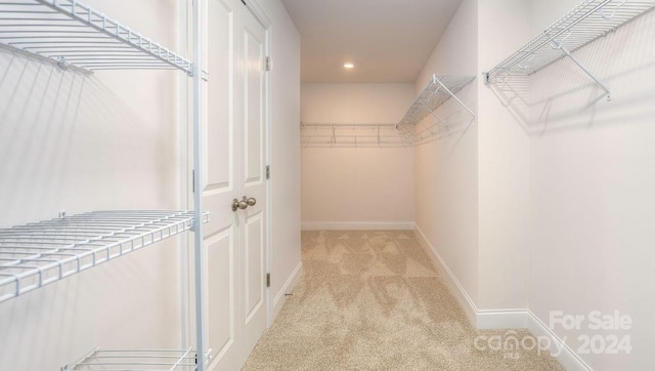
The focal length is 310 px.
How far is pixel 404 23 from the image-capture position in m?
2.90

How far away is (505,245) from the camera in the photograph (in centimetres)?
209

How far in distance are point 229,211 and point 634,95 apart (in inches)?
72.6

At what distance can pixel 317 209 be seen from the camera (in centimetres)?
528

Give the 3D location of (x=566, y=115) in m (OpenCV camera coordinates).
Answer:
(1.27, -0.37, 1.67)

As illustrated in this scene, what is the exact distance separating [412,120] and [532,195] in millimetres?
2660

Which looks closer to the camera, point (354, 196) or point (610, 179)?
point (610, 179)

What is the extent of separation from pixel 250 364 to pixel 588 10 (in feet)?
7.46

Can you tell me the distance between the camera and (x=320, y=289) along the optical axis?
9.16 ft

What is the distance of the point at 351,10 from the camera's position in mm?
2682

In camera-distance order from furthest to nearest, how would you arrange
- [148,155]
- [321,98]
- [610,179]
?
[321,98]
[610,179]
[148,155]

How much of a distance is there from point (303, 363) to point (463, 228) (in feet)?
5.04

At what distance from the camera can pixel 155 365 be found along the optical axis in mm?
1077

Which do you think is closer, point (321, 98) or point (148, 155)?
point (148, 155)

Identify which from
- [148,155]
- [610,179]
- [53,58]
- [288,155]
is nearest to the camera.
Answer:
[53,58]

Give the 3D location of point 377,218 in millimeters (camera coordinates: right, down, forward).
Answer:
(835, 560, 5258)

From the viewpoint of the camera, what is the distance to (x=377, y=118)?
205 inches

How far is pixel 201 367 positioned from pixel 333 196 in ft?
14.6

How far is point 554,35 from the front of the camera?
4.51 ft

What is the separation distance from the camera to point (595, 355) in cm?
149

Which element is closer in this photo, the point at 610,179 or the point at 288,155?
the point at 610,179

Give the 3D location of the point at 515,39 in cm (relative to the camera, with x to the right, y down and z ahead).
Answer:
(123, -96, 205)

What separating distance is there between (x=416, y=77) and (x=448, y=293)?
10.9 ft
